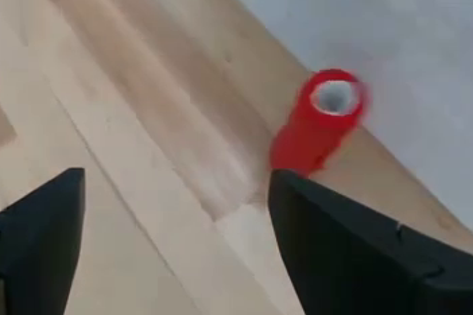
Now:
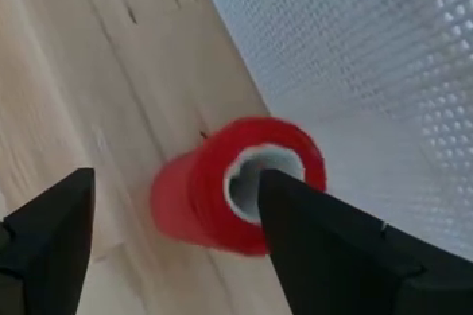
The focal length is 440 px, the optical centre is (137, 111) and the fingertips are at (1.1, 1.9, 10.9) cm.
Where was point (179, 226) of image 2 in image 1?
[295, 150]
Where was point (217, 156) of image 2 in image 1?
[305, 97]
